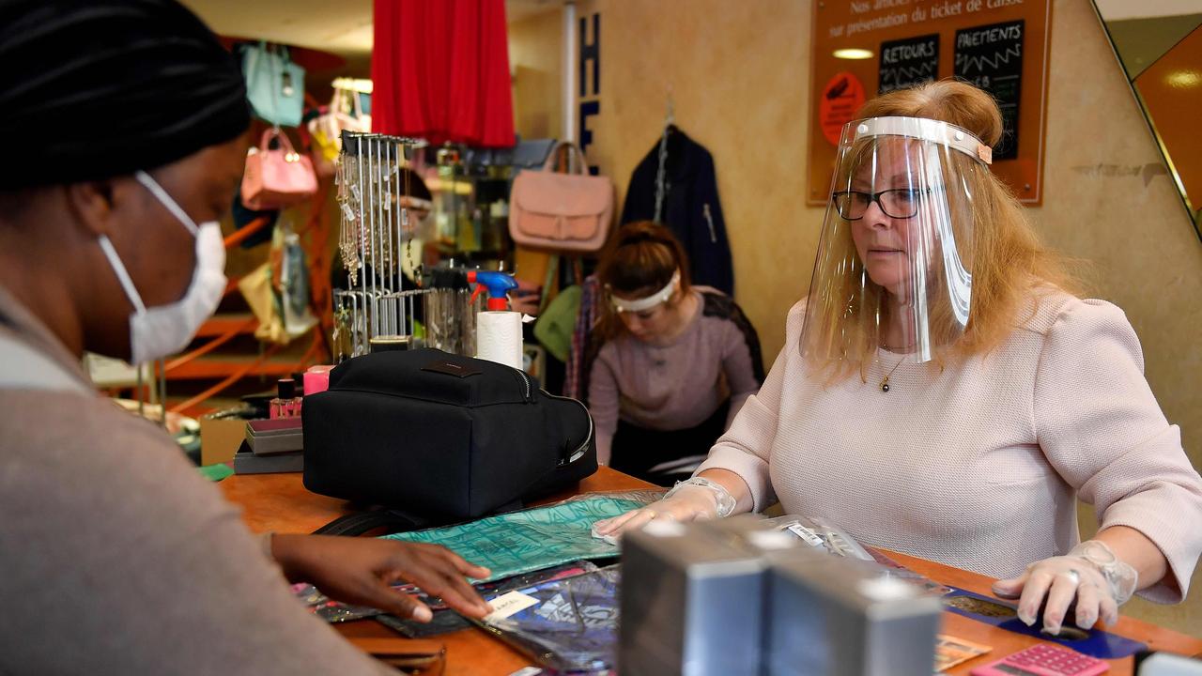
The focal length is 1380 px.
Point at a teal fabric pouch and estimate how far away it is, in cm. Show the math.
Pixel: (536, 534)
Endpoints: (385, 537), (661, 496)
Span in pixels = √((661 - 385)² + (537 - 496)²) = 279 px
Real span ≈ 26.2 cm
Depth = focal length · real span / span in pixels = 1380 · 26.2 / 279 = 129.6 cm
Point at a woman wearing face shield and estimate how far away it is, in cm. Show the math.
Pixel: (665, 359)
Endpoints: (655, 223), (670, 482)
Span in pixels = √((670 - 655)² + (482 - 223)²) = 259 px
Real span ≈ 47.0 cm
Depth = focal length · real span / span in pixels = 1380 · 47.0 / 259 = 250.4 cm
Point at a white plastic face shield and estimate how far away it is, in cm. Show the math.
Pixel: (896, 242)
Endpoints: (857, 364), (927, 119)
Span in pixels = √((927 - 857)² + (364 - 119)²) = 255 px
Real span ≈ 26.4 cm
Depth = focal length · real span / span in pixels = 1380 · 26.4 / 255 = 142.9 cm
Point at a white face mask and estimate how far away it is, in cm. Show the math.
Pixel: (184, 311)
Endpoints: (155, 359), (189, 217)
Span in pixels = √((189 - 155)² + (359 - 217)²) = 146 px
Real span ≈ 10.1 cm
Depth = focal length · real span / span in pixels = 1380 · 10.1 / 146 = 95.5 cm
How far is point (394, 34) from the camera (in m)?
2.88
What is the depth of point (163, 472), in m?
0.84
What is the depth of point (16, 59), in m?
0.84
